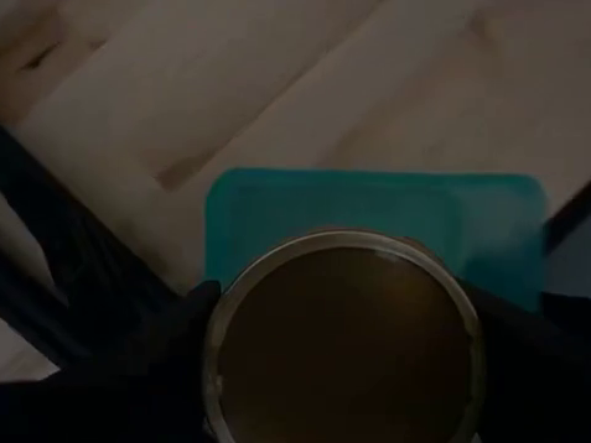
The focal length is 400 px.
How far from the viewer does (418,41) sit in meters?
0.271

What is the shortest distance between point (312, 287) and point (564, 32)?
1.025 ft

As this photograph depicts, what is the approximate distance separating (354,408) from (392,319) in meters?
0.020

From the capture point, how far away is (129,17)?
0.792ft

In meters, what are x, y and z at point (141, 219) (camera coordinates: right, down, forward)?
(-0.099, -0.001, 0.257)

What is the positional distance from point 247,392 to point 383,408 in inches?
1.14

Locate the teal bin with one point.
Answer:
(263,203)

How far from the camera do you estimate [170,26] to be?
246mm

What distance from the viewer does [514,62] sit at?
28.4 centimetres

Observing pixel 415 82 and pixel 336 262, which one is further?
pixel 415 82

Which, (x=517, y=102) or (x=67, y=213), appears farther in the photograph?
(x=517, y=102)

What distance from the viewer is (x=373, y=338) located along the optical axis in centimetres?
8.6

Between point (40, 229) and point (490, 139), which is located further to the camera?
point (490, 139)

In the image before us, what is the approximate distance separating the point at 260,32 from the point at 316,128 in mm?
69

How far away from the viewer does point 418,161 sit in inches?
11.09

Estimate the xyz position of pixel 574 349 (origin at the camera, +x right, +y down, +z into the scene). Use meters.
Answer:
(0.046, 0.021, 0.066)

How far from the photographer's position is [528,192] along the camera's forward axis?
29.7 centimetres

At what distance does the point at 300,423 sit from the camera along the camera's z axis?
3.30 inches

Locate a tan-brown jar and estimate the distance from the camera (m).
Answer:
[342, 339], 0.086 m
